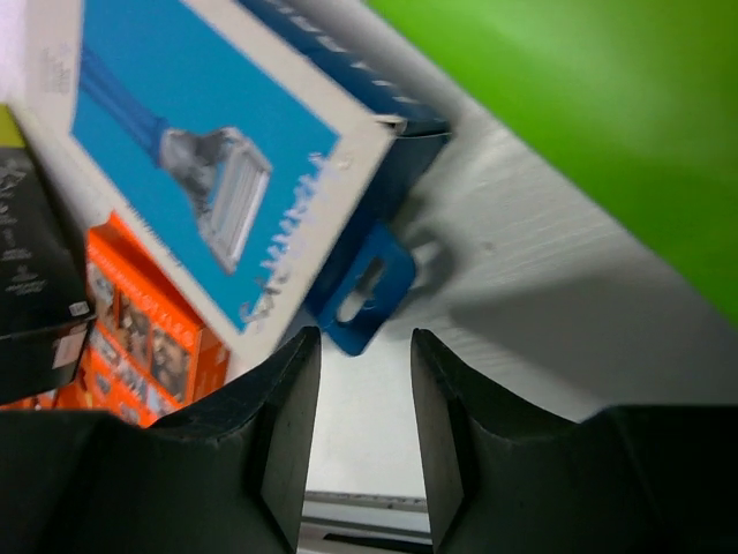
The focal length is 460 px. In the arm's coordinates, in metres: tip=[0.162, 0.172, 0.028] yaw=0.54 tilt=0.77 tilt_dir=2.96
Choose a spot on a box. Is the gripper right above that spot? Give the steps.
Box: at (242, 135)
Going straight down, the gripper lands at: (370, 324)
Offset right in the picture ≈ -0.043 m
Offset up in the picture ≈ 0.059 m
Picture right, in the arm's axes = (cos(yaw), sin(yaw)) = (cos(0.54), sin(0.54)) = (0.858, 0.514)
Picture up, in the arm's axes = (-sin(yaw), cos(yaw)) = (-0.514, 0.858)
Move = offset right × picture right + offset up × picture up = -0.043 × (0.858, 0.514) + 0.059 × (-0.514, 0.858) = (-0.067, 0.029) m
Goal = tip + move = (0.162, 0.172) + (-0.067, 0.029) = (0.095, 0.201) m
Length of the move = √((-0.067)² + 0.029²) = 0.073 m
Lined up (within 0.02 m)? 0.073 ≥ 0.02, so no
